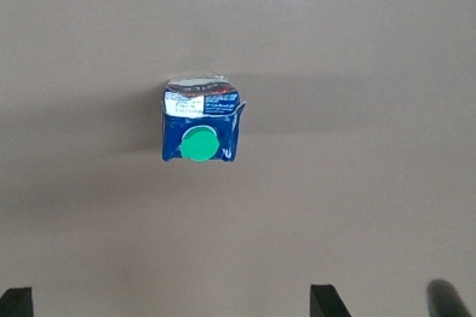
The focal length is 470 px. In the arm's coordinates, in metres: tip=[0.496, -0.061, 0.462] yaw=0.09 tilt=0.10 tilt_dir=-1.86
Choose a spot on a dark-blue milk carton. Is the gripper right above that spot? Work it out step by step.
Dark-blue milk carton: pixel (201, 105)
Going straight down, the gripper lands at: (198, 129)
Error right in the picture ≈ 0.003 m
Error up in the picture ≈ 0.021 m
Picture right, in the arm's axes = (cos(yaw), sin(yaw)) = (cos(0.09), sin(0.09)) = (0.996, 0.090)
Picture up, in the arm's axes = (-sin(yaw), cos(yaw)) = (-0.090, 0.996)
Move = error right × picture right + error up × picture up = 0.003 × (0.996, 0.090) + 0.021 × (-0.090, 0.996) = (0.001, 0.021) m
Goal = tip + move = (0.496, -0.061) + (0.001, 0.021) = (0.497, -0.040) m
Distance to move = √(0.001² + 0.021²) = 0.021 m
Lined up (within 0.02 m)? 0.021 ≥ 0.02, so no
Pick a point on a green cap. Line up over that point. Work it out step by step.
Green cap: pixel (198, 142)
Going straight down, the gripper lands at: (198, 129)
Error right in the picture ≈ -0.001 m
Error up in the picture ≈ -0.012 m
Picture right, in the arm's axes = (cos(yaw), sin(yaw)) = (cos(0.09), sin(0.09)) = (0.996, 0.090)
Picture up, in the arm's axes = (-sin(yaw), cos(yaw)) = (-0.090, 0.996)
Move = error right × picture right + error up × picture up = -0.001 × (0.996, 0.090) + (-0.012) × (-0.090, 0.996) = (0.000, -0.012) m
Goal = tip + move = (0.496, -0.061) + (0.000, -0.012) = (0.496, -0.073) m
Distance to move = √(0.000² + (-0.012)²) = 0.012 m
Lined up to begin with (within 0.02 m)? 0.012 < 0.02, so yes
